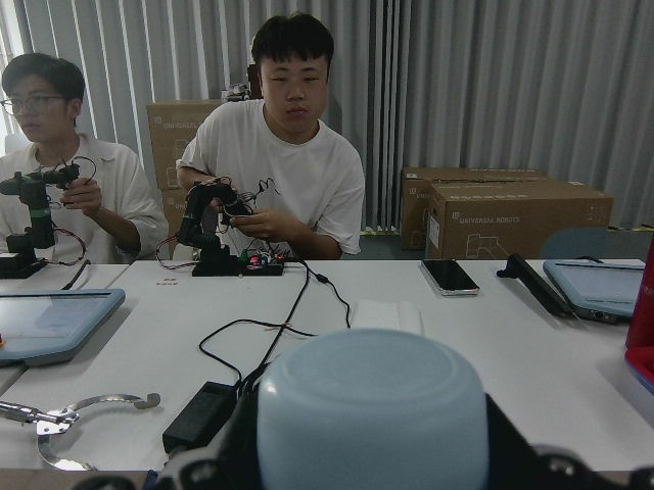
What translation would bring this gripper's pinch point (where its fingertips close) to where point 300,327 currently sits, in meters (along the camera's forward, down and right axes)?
(0.685, 0.089, -0.062)

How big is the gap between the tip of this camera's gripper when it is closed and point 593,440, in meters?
0.566

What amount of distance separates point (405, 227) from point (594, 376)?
245.7 cm

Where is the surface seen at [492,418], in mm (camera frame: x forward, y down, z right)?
(134, 49, 46)

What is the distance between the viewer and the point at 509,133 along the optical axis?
3.260 metres

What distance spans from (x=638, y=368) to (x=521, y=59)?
2912 mm

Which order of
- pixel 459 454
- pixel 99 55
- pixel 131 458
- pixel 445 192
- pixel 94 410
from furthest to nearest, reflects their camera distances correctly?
1. pixel 99 55
2. pixel 445 192
3. pixel 94 410
4. pixel 131 458
5. pixel 459 454

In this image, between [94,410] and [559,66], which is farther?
[559,66]

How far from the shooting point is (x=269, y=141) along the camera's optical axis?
4.275 ft

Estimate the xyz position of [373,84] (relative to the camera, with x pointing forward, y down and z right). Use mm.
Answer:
(3146, -1066, 293)

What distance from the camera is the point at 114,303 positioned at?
2.831 feet

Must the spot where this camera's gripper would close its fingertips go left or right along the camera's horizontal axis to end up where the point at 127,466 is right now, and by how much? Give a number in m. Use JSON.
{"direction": "left", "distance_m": 0.247}

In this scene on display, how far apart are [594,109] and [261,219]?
2885 mm

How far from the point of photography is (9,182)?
3.317ft

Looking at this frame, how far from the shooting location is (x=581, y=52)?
3.067 metres

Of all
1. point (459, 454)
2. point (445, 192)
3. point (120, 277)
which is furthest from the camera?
point (445, 192)

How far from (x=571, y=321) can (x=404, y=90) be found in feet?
8.433

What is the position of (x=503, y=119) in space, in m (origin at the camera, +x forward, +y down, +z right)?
(3.230, -0.851, 1.183)

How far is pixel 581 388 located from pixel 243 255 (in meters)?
0.722

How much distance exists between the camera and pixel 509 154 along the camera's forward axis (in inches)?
130.27

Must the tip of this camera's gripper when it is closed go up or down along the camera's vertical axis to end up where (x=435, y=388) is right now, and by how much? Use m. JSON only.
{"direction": "up", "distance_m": 0.024}

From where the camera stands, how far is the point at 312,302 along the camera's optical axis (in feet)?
3.056

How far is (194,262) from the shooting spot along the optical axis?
108.0 centimetres

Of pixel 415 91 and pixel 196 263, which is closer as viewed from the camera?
pixel 196 263

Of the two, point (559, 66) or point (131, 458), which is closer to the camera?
point (131, 458)

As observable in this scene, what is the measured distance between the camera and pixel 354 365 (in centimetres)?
12.1

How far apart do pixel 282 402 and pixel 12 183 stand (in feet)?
3.725
